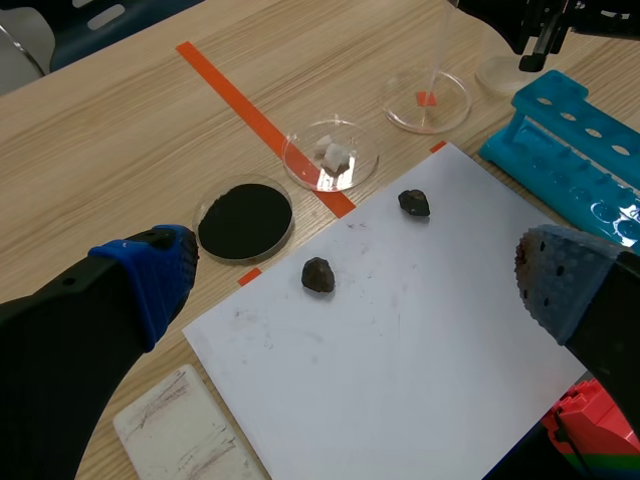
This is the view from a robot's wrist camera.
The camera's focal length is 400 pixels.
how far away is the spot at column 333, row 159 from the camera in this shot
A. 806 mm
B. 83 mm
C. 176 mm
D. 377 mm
D
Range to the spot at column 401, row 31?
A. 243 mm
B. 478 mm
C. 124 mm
B
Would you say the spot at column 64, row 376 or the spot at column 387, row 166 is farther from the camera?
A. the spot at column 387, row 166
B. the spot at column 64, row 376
A
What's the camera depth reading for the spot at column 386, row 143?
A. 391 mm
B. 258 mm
A
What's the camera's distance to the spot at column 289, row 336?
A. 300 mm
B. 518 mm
A
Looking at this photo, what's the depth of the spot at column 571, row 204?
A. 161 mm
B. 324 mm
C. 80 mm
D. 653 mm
B
